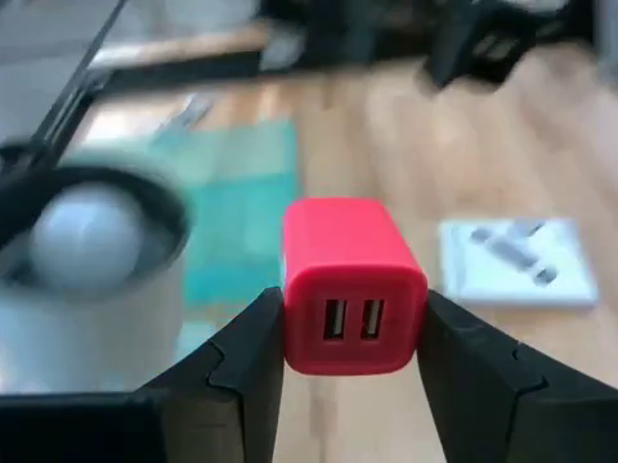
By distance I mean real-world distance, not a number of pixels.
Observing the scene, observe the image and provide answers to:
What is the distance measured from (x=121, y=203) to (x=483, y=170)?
1.204 feet

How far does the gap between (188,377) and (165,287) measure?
0.17m

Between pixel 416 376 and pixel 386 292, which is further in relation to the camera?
pixel 416 376

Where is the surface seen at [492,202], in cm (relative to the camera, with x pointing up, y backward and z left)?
(3.0, -42.3, -18.7)

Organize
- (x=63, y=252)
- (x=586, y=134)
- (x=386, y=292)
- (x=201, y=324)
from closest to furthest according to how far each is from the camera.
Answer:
1. (x=386, y=292)
2. (x=63, y=252)
3. (x=201, y=324)
4. (x=586, y=134)

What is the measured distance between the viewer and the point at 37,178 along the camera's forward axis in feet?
0.77

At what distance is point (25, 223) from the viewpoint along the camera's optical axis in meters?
0.23

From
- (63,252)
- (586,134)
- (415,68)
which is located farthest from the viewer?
(415,68)

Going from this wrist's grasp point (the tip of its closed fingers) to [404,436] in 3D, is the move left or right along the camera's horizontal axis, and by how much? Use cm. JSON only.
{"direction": "right", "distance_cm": 5.8}

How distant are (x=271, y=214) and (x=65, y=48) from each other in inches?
121.10

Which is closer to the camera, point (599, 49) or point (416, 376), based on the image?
point (416, 376)

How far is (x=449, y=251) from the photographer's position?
373 mm

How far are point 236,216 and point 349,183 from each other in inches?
5.12

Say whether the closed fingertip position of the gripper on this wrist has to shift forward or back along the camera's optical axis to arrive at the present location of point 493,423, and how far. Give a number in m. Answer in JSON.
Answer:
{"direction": "back", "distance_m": 0.044}

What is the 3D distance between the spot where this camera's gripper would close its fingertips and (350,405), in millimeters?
234

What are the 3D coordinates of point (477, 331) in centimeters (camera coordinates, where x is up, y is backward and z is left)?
(-1.9, -7.9, -3.2)

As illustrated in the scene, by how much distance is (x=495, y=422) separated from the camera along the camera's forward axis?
65 millimetres

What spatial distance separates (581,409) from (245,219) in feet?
1.36

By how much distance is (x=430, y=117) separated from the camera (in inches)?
20.50

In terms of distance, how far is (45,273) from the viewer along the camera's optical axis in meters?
0.21

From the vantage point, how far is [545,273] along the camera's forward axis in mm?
346

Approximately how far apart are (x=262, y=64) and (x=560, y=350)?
20.92 inches

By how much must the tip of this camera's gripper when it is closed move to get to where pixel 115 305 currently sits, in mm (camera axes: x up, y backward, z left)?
(-15, -88, 103)

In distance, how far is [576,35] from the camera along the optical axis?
0.58 m

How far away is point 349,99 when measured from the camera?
1.858ft

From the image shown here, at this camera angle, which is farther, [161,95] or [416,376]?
[161,95]

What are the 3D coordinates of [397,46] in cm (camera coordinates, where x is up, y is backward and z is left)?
(27.2, -61.3, -13.0)
